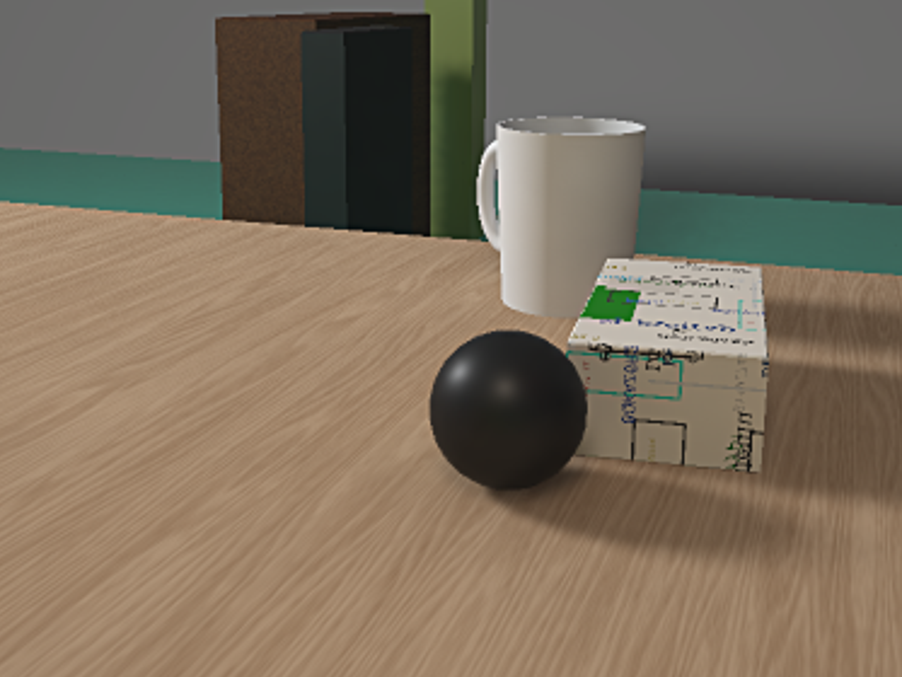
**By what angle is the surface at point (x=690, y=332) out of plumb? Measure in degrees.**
approximately 90 deg

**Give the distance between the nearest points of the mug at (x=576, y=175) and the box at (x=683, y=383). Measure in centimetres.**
approximately 5 cm

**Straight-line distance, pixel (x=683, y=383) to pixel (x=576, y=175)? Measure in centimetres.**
approximately 20 cm

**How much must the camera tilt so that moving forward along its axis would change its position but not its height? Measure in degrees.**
approximately 17 deg

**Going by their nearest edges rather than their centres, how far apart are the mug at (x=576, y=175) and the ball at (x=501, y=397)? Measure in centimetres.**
approximately 19 cm

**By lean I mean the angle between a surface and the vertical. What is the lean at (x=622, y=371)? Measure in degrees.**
approximately 0 deg

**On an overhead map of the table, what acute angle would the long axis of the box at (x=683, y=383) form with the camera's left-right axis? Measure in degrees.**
approximately 76 deg

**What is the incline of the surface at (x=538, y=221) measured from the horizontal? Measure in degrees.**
approximately 87 deg

